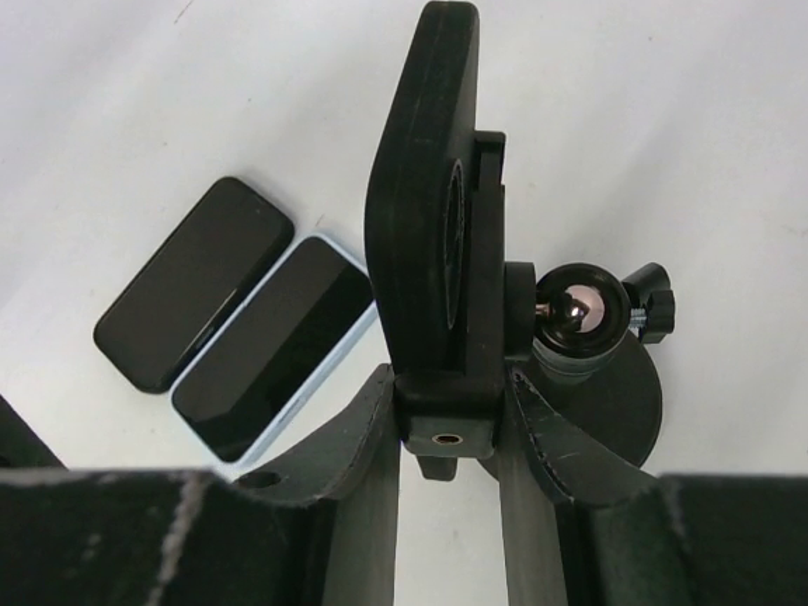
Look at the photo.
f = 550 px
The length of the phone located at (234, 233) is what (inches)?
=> 5.9 inches.
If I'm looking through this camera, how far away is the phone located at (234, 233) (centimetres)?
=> 37.7 centimetres.
